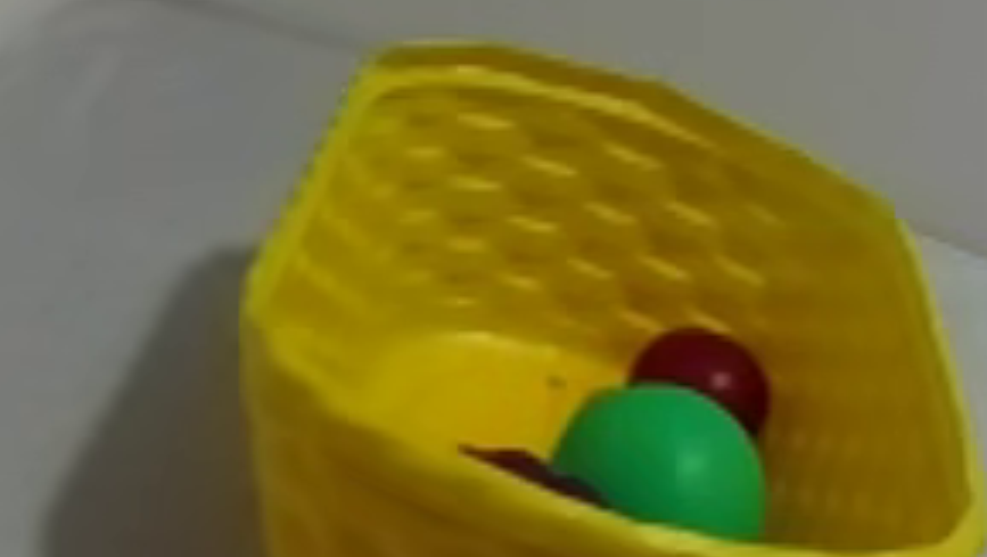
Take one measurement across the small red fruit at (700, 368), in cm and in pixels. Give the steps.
Physical span ≈ 4.2 cm
Endpoints: (649, 345), (770, 399)
Span in pixels = √((770 − 649)² + (399 − 345)²) = 133 px
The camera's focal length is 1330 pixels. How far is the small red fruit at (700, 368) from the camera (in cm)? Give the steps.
Depth = focal length × physical span ÷ span in pixels = 1330 × 4.2 ÷ 133 = 42.0 cm
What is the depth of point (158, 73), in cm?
55.9
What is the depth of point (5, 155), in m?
0.488
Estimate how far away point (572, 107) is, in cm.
41.0
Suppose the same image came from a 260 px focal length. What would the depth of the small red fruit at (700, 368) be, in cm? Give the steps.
Depth = focal length × physical span ÷ span in pixels = 260 × 4.2 ÷ 133 = 8.2 cm
